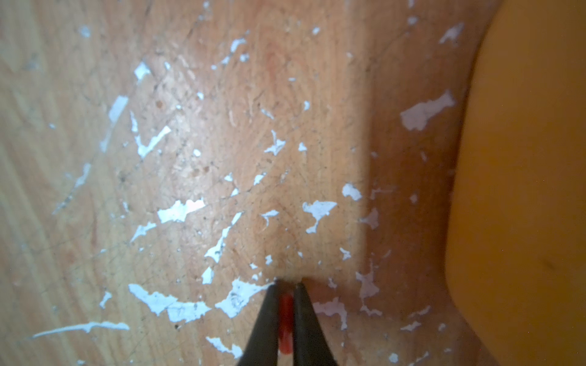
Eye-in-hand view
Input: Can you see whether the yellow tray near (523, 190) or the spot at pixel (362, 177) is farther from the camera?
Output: The spot at pixel (362, 177).
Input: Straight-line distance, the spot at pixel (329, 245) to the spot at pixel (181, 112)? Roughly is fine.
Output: About 81mm.
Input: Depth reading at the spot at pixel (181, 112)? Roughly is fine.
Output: About 78mm.
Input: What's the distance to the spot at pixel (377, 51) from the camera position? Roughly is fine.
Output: About 73mm.
